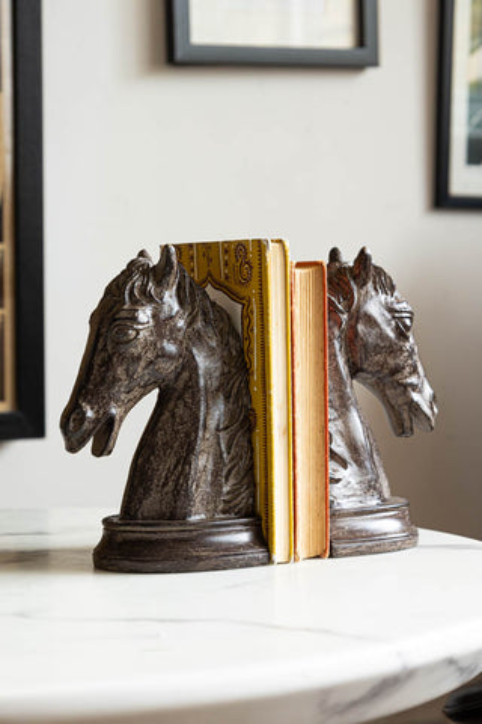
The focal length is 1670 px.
Question: Please, the length of the antique gold book at [264, 356]?
Answer: 196 millimeters

Question: Compute the depth of the horse head bookend at [178, 430] in camera coordinates.
Answer: 1045 millimeters

Question: How wide should I open the fingers to get around the horse head bookend at [178, 430]?
Answer: 114 millimeters

Question: Tell me how long the horse head bookend at [178, 430] is, end to end.
Answer: 199 millimeters

